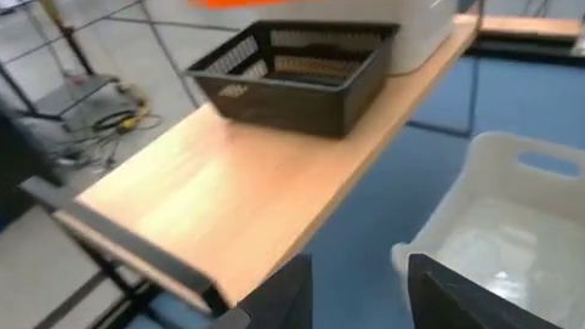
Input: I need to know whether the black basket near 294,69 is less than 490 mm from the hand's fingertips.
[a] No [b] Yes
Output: [b]
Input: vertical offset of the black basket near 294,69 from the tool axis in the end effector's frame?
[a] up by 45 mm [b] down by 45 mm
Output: [a]
